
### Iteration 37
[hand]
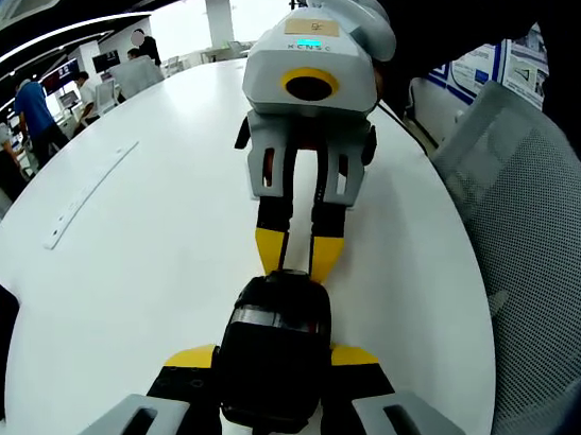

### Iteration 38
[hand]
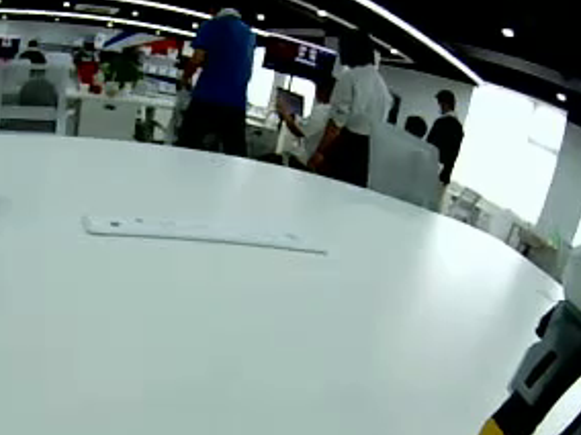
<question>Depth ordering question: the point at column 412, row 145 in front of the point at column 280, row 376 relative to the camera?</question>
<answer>No.</answer>
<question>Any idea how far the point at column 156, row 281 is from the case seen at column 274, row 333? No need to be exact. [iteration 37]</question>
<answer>16 cm.</answer>
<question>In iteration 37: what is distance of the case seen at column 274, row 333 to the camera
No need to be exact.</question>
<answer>7 cm.</answer>
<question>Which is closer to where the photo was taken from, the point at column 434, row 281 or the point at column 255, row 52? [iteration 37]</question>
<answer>The point at column 255, row 52.</answer>
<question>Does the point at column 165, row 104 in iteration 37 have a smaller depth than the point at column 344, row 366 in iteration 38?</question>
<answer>No.</answer>
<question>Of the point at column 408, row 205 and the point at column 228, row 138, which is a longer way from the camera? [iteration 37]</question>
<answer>The point at column 228, row 138.</answer>
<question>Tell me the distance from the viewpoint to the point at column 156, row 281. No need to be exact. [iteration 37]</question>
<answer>18 cm.</answer>
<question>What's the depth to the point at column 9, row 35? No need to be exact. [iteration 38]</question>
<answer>520 cm.</answer>
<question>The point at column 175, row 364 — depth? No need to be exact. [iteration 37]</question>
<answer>7 cm.</answer>
